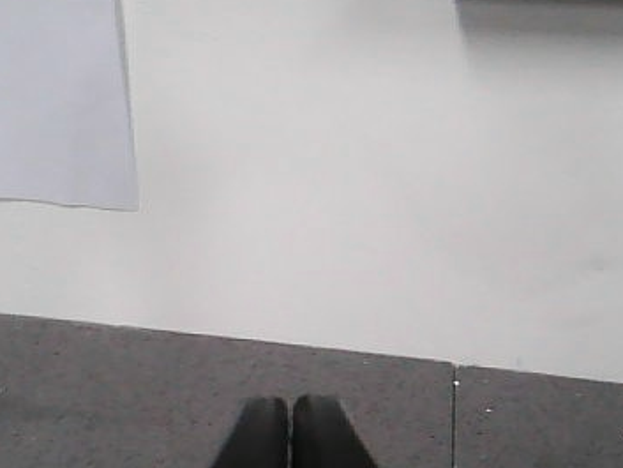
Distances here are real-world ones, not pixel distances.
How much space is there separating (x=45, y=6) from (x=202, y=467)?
31.9 cm

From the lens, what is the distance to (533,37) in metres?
0.529

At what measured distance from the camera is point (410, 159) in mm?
584

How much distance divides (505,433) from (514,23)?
0.276 metres

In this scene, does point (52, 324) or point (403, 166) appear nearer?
point (403, 166)

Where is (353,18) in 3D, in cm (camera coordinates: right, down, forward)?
(2.6, -13.3, 54.0)

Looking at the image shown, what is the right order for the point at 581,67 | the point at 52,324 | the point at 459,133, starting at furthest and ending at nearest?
the point at 52,324
the point at 459,133
the point at 581,67

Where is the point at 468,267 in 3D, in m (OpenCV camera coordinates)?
(0.112, 0.024, 0.622)

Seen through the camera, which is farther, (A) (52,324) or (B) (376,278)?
(A) (52,324)

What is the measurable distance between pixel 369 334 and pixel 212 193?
0.535ft

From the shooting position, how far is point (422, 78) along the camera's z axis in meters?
0.553

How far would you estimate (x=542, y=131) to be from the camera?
558 millimetres

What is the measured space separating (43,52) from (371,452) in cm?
34.7

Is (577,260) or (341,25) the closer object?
(341,25)

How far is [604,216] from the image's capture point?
58.3 centimetres

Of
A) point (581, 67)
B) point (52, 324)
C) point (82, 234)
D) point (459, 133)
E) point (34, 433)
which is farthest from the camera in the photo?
point (52, 324)

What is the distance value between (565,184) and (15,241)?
0.413m

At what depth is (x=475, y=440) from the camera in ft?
1.977

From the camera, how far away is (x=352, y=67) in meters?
0.557

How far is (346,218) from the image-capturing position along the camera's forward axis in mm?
617

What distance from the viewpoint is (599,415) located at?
62.2 centimetres

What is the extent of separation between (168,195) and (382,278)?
16.7cm

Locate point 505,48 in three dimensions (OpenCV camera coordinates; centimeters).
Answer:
(11.8, -11.2, 53.5)
